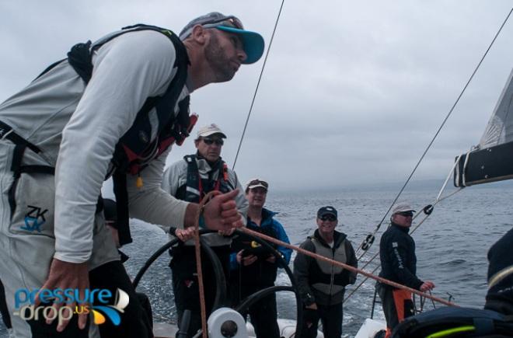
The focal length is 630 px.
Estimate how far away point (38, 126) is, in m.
1.97
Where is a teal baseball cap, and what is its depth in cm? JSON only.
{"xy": [230, 26], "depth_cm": 223.5}
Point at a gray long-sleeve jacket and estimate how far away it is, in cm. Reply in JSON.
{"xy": [204, 172], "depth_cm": 398.4}
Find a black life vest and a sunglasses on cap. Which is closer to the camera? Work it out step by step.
Black life vest: at (142, 125), depth ≈ 203.5 cm
Sunglasses on cap: at (226, 20), depth ≈ 224.4 cm
Comparison: 203.5 < 224.4
Closer: black life vest
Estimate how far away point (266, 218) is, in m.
4.63
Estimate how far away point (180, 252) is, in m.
3.73
